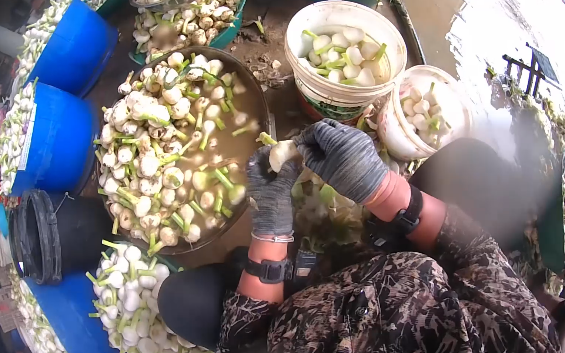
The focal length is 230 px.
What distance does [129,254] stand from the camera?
1.762ft

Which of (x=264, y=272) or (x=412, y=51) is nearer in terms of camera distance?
(x=264, y=272)

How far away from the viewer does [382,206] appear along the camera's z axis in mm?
272

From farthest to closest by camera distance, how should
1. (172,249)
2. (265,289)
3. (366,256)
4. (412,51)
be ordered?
(412,51), (172,249), (366,256), (265,289)

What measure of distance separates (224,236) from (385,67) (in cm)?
77.8

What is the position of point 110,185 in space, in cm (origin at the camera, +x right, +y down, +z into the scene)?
(-51.3, 1.3, 53.7)

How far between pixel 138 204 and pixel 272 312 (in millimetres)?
443

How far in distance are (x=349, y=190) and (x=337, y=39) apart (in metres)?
0.494

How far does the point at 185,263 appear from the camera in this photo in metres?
0.755

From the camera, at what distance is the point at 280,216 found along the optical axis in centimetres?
31.0

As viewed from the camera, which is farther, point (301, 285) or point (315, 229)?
point (315, 229)

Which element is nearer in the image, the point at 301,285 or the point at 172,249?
the point at 301,285

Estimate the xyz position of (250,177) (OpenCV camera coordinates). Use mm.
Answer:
(-47, 1, 333)

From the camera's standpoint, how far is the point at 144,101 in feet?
1.569

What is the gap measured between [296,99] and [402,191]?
0.562 m

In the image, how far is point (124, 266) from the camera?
535 millimetres

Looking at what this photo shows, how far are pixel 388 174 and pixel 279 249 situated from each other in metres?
0.189

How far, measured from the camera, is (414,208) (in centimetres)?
26.4

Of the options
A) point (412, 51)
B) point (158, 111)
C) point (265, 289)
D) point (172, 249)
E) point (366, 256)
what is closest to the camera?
point (265, 289)

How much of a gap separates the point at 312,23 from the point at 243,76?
24.0 centimetres

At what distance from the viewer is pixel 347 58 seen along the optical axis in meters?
0.524

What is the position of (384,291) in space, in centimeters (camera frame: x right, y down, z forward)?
(11.5, 12.6, 21.1)

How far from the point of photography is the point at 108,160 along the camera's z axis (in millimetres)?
508
